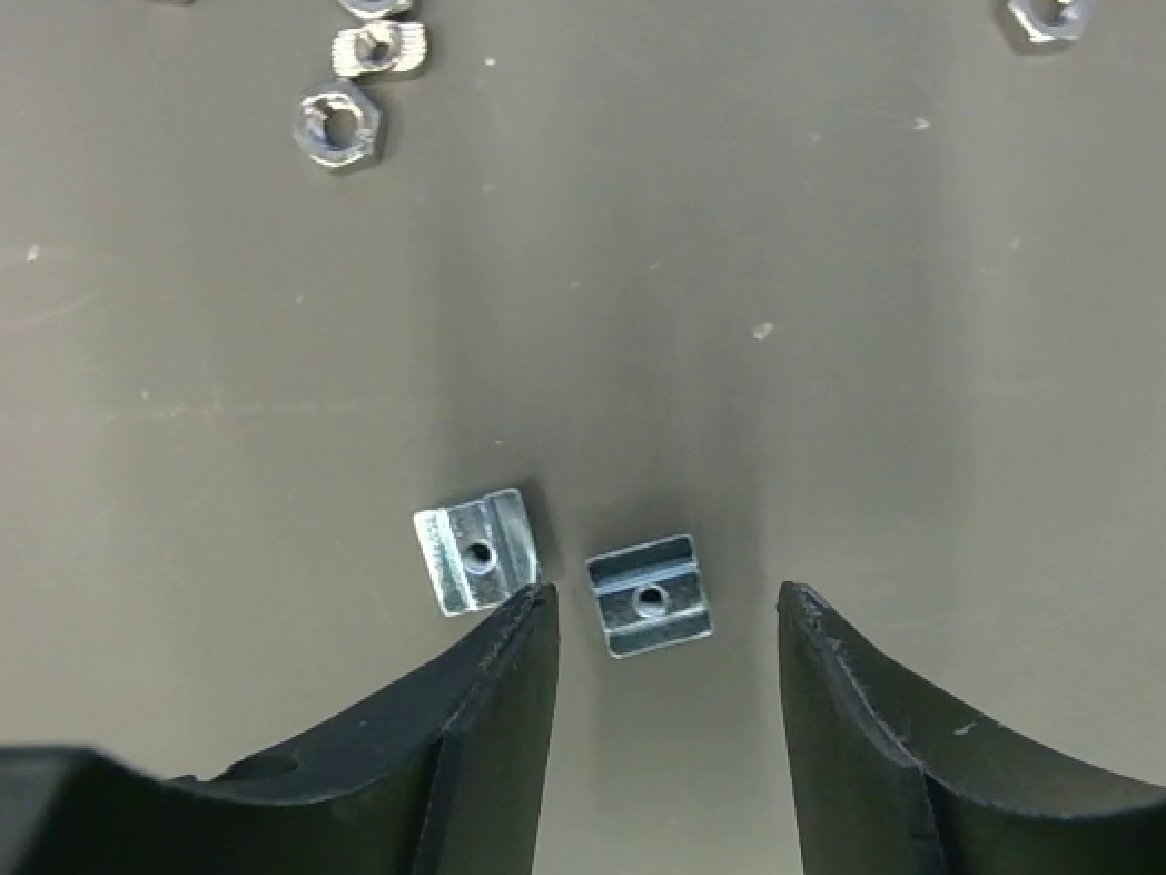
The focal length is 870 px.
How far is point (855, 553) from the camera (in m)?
0.163
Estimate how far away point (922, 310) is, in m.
0.156
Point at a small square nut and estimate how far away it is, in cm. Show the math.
Location: (383, 47)
Endpoints: (331, 52), (429, 45)
Span in pixels = sqrt((429 - 331)^2 + (52 - 45)^2) = 98 px
Physical span: about 1.6 cm
Distance from the camera = focal length * physical span / span in pixels = 870 * 1.6 / 98 = 14.2 cm
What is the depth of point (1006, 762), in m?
0.074
